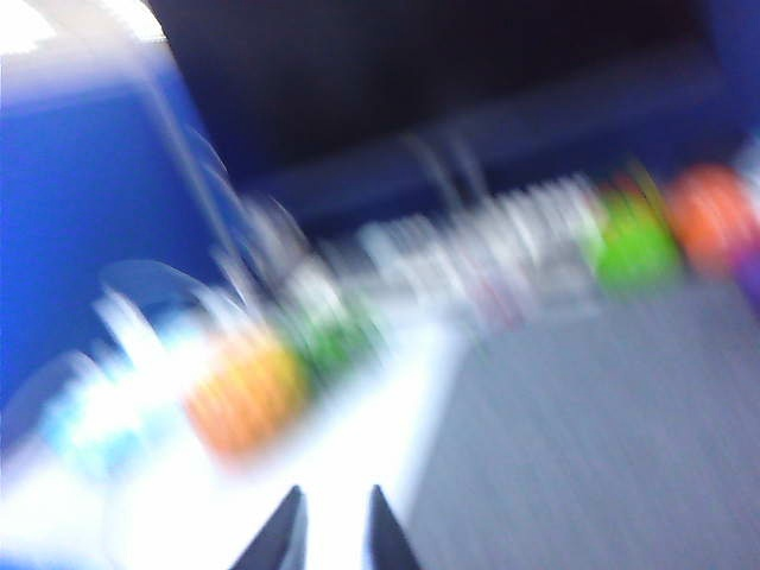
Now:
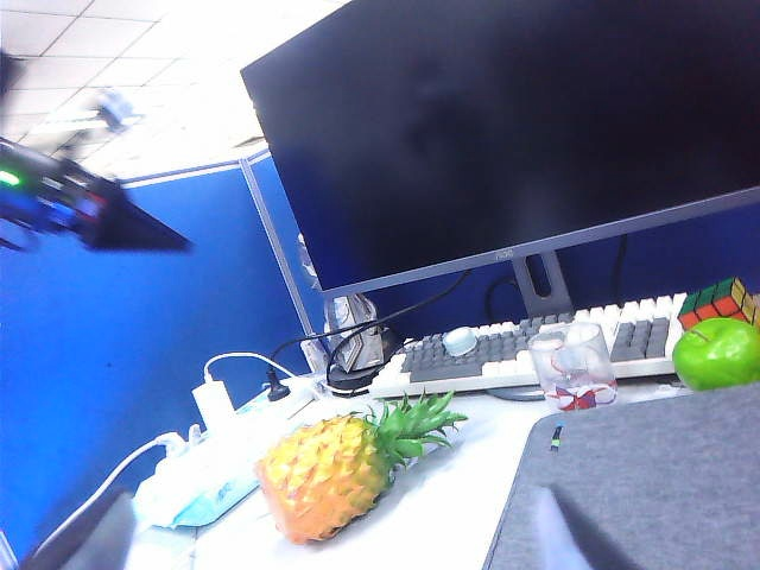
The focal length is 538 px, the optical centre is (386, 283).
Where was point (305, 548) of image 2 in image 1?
[231, 460]
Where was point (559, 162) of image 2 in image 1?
[478, 56]
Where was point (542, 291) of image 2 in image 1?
[465, 199]
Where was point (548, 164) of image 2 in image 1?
[466, 59]
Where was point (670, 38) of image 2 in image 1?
out of view
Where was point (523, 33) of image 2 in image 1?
out of view
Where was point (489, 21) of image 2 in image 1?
out of view
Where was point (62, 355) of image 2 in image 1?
out of view
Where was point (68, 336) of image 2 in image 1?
out of view
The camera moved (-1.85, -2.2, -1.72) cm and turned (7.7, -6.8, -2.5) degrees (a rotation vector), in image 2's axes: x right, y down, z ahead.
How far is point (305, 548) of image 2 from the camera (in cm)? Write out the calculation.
Same point in image 1: (231, 460)
Lens distortion: small
Corrected for the turn = (231, 460) rotated by (-7.7, 6.8, 2.5) degrees = (283, 532)
Shift in x = 283 - 305 = -22 px
Pixels from centre = 283 - 386 = -103 px
Depth = (focal length * move right - pixels from centre * move ahead) / shift = (538 * (-1.85) - (-103) * (-1.72)) / (-22) = (-995.3 - 177.16) / (-22) = -1172.46 / (-22) = 53.3 cm
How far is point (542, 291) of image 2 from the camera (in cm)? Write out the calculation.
Same point in image 1: (465, 199)
Lens distortion: small
Corrected for the turn = (465, 199) rotated by (-7.7, 6.8, 2.5) degrees = (533, 276)
Shift in y = 276 - 291 = -15 px
Pixels from centre = 276 - 283 = -7 px
Depth = (focal length * move down - pixels from centre * move ahead) / shift = (538 * (-2.2) - (-7) * (-1.72)) / (-15) = (-1183.6 - 12.04) / (-15) = -1195.64 / (-15) = 79.7 cm
